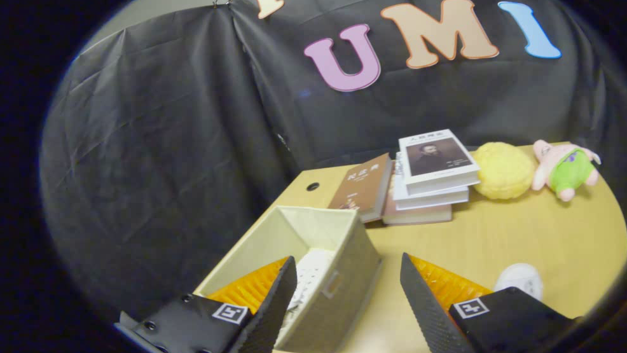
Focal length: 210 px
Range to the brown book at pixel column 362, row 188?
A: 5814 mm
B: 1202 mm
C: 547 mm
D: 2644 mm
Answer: C
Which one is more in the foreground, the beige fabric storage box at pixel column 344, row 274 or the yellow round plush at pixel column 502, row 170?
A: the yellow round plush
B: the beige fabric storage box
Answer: B
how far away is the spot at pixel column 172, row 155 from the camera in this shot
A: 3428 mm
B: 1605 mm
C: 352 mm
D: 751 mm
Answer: D
